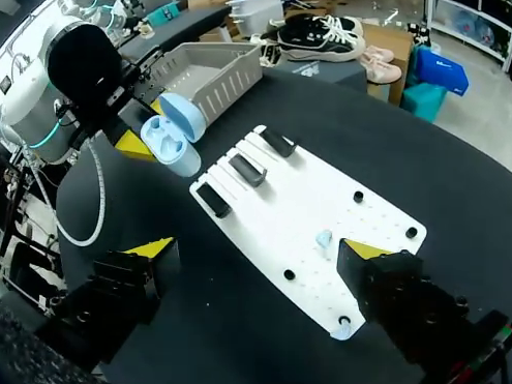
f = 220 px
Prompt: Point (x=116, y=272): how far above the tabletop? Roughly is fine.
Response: 203 mm

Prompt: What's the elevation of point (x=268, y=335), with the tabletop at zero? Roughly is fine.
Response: 0 mm

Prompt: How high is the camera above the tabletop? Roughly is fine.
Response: 254 mm

